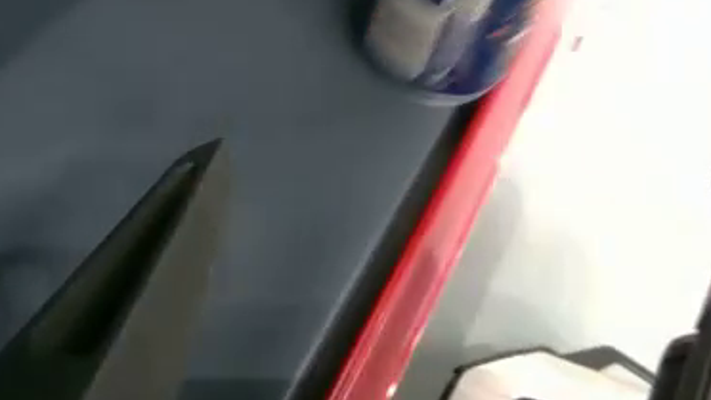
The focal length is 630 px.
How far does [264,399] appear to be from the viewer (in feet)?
0.608

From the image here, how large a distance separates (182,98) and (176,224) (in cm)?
13.2

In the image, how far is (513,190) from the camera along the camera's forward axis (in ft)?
4.385

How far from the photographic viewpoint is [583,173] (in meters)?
1.381

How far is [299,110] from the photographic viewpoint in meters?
0.230

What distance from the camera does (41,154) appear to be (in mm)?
210

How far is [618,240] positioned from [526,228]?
0.215 m

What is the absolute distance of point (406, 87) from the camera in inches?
9.46

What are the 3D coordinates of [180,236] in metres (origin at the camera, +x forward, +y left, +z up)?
(0.104, 0.028, -0.006)

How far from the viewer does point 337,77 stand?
0.783 feet

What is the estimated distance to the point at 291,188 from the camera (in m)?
0.216

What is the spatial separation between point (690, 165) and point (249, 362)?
1.504 m

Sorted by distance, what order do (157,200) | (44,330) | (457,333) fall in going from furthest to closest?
(457,333) → (157,200) → (44,330)

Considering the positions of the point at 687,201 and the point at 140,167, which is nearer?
the point at 140,167

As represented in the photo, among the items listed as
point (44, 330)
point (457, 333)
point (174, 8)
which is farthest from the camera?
point (457, 333)

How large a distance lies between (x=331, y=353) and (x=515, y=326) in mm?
1079

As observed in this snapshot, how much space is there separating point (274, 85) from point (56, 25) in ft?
0.253

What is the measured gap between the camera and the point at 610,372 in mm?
988

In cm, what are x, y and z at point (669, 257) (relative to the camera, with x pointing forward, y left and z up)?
(132.1, -69.7, -12.9)

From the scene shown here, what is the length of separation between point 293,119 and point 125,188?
0.060 metres

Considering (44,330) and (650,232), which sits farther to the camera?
(650,232)

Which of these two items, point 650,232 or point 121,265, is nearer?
point 121,265

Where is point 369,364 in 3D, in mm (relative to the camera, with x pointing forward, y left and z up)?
(200, -5, -52)
